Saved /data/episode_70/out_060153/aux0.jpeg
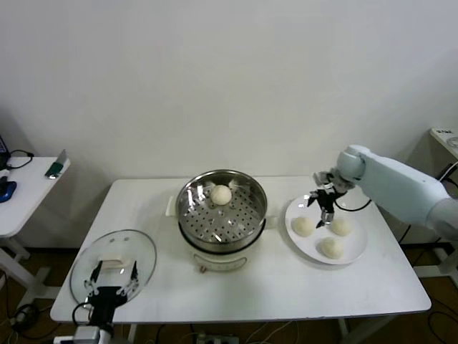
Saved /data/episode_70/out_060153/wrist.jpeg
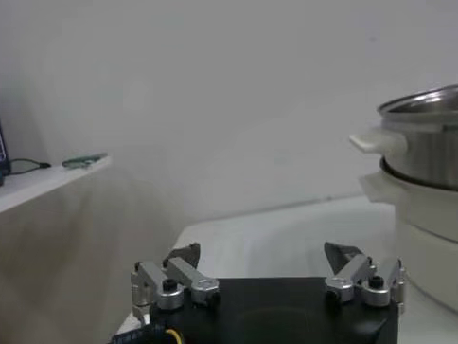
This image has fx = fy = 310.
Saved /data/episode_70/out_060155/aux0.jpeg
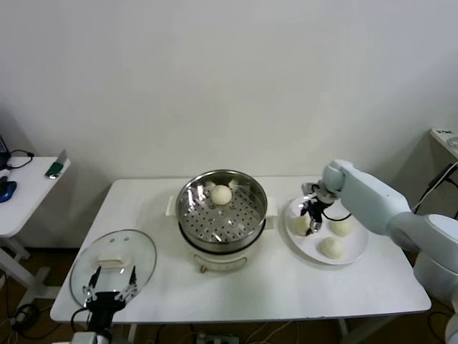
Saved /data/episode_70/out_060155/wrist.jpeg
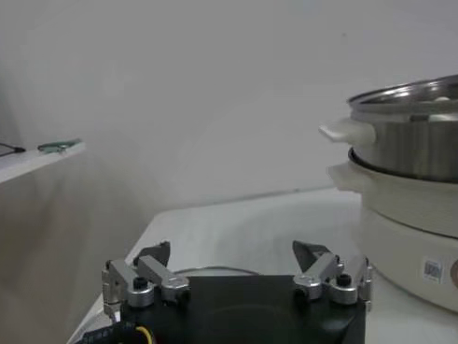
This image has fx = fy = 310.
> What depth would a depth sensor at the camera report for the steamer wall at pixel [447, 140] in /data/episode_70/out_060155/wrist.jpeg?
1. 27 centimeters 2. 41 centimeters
1.
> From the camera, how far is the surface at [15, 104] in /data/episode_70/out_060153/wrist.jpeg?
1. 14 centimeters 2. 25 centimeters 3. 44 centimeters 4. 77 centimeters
4.
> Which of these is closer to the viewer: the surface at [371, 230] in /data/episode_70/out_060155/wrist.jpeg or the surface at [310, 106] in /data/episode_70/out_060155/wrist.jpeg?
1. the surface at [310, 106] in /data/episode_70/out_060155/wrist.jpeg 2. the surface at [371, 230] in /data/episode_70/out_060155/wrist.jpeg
2.
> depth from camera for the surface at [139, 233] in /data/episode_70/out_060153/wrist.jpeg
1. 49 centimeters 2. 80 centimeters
2.
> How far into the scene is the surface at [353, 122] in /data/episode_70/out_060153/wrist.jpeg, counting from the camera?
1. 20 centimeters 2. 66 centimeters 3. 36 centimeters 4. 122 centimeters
2.
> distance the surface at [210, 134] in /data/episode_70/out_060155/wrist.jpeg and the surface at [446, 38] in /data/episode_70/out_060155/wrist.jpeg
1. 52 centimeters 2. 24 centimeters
1.
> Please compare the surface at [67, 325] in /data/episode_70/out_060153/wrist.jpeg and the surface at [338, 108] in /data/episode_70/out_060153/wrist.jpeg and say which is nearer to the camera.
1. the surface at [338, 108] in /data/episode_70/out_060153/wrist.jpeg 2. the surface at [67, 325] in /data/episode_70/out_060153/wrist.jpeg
1.
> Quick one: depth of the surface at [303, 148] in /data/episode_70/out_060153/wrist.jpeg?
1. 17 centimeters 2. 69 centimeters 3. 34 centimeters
2.
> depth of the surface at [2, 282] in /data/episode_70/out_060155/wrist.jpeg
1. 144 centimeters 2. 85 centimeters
2.
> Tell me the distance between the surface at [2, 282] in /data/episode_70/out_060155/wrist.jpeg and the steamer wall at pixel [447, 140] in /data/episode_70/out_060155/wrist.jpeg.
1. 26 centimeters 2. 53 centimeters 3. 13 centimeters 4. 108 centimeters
4.
